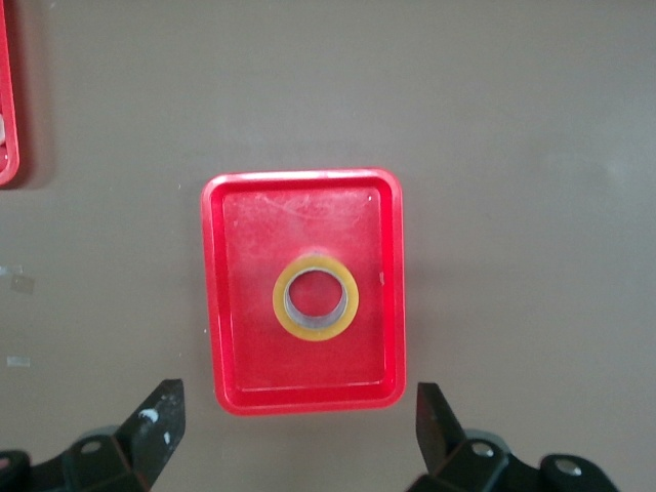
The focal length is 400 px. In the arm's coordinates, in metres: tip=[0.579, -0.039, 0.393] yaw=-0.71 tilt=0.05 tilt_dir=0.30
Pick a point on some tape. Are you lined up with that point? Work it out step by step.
Tape: pixel (315, 330)
Going straight down, the gripper lands at: (312, 269)
Offset right in the picture: about 0.002 m
Offset up in the picture: about -0.074 m
Picture right, in the arm's axes = (cos(yaw), sin(yaw)) = (cos(-0.71), sin(-0.71)) = (0.758, -0.652)
Picture up, in the arm's axes = (-sin(yaw), cos(yaw)) = (0.652, 0.758)
Move = offset right * picture right + offset up * picture up = 0.002 * (0.758, -0.652) + (-0.074) * (0.652, 0.758) = (-0.047, -0.057) m
Target = tip + move = (0.579, -0.039) + (-0.047, -0.057) = (0.532, -0.096) m
Length of the move = sqrt((-0.047)^2 + (-0.057)^2) = 0.074 m
Lined up (within 0.02 m)? 0.074 >= 0.02, so no
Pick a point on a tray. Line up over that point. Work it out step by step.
Tray: pixel (246, 379)
Going straight down, the gripper lands at: (312, 269)
Offset right in the picture: about -0.099 m
Offset up in the picture: about -0.159 m
Picture right, in the arm's axes = (cos(yaw), sin(yaw)) = (cos(-0.71), sin(-0.71)) = (0.758, -0.652)
Picture up, in the arm's axes = (-sin(yaw), cos(yaw)) = (0.652, 0.758)
Move = offset right * picture right + offset up * picture up = -0.099 * (0.758, -0.652) + (-0.159) * (0.652, 0.758) = (-0.179, -0.056) m
Target = tip + move = (0.579, -0.039) + (-0.179, -0.056) = (0.400, -0.095) m
Length of the move = sqrt((-0.179)^2 + (-0.056)^2) = 0.188 m
Lined up before the move (within 0.02 m)? 0.188 >= 0.02, so no
